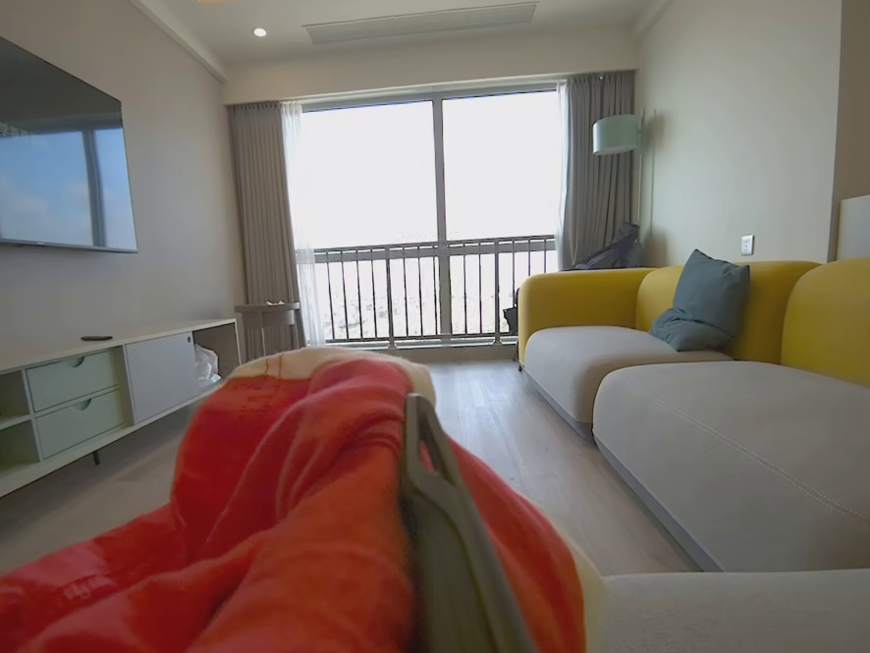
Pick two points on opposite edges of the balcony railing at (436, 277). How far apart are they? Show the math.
True size: about 77.9 cm
Endpoints: (435, 243), (440, 341)
Size in pixels = sqrt((440 - 435)^2 + (341 - 243)^2) = 98 px
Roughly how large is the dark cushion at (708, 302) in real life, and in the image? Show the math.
True size: about 33.8 cm
Endpoints: (683, 350), (731, 263)
Size in pixels = sqrt((731 - 683)^2 + (350 - 263)^2) = 99 px
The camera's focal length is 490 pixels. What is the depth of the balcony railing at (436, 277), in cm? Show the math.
Distance = focal length * true size / size in pixels = 490 * 77.9 / 98 = 389.5 cm
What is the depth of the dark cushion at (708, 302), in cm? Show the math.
Distance = focal length * true size / size in pixels = 490 * 33.8 / 99 = 167.3 cm
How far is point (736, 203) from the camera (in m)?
2.231
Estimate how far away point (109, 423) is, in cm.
176.2
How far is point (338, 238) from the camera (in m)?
3.933
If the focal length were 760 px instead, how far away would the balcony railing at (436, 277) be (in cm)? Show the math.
Distance = focal length * true size / size in pixels = 760 * 77.9 / 98 = 604.1 cm
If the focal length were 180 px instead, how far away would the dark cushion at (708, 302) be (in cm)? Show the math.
Distance = focal length * true size / size in pixels = 180 * 33.8 / 99 = 61.5 cm
